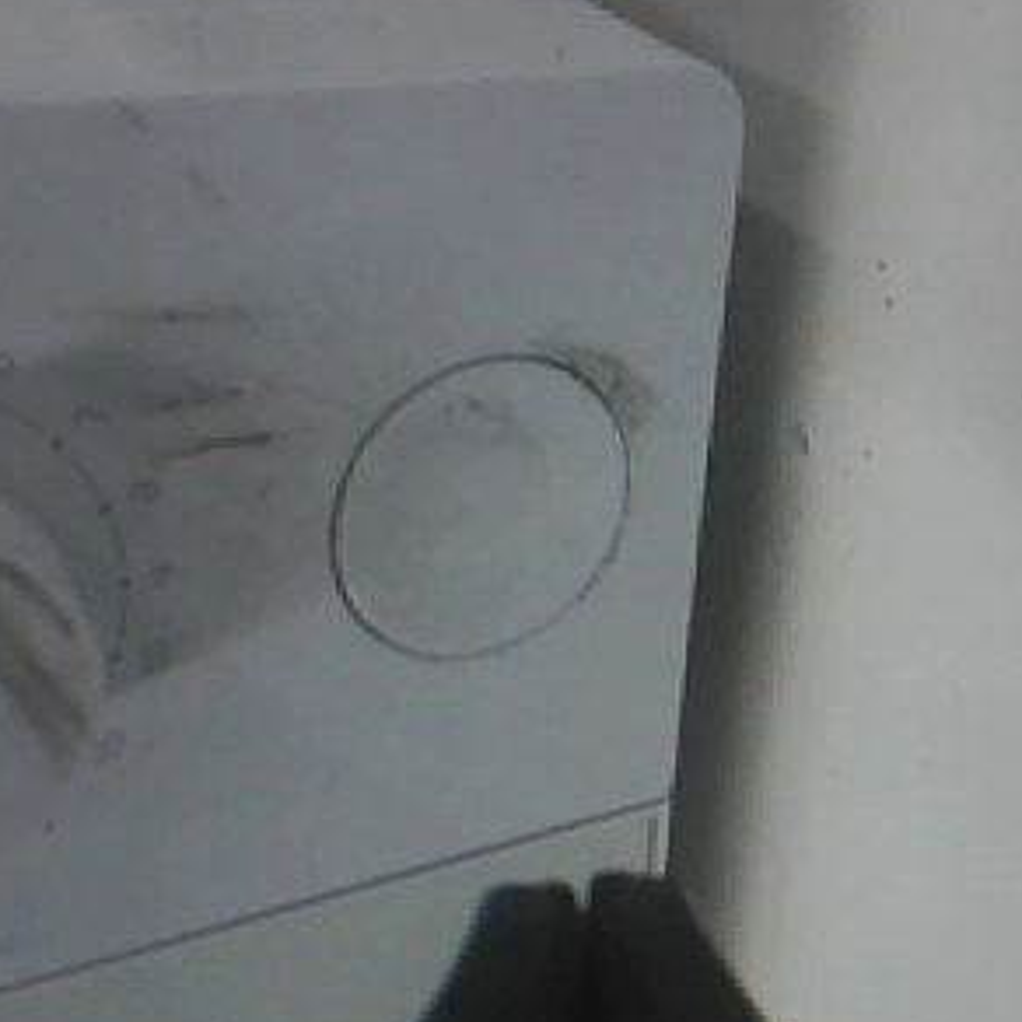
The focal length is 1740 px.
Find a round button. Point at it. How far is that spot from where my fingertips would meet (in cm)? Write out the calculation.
Where the fingertips would meet: at (577, 1008), depth ≈ 12.0 cm
Round button: at (484, 491), depth ≈ 18.7 cm
Forward = object depth − fingertip depth = 18.7 − 12.0 = 6.7 cm
Right of the fingertips ≈ -1.0 cm
Down from the fingertips ≈ -3.8 cm
Straight-line distance = √(forward² + right² + down²) = √(6.7² + (-1.0)² + (-3.8)²) = 7.8 cm
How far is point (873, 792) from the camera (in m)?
0.218
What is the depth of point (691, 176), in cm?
18.4
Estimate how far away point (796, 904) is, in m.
0.237
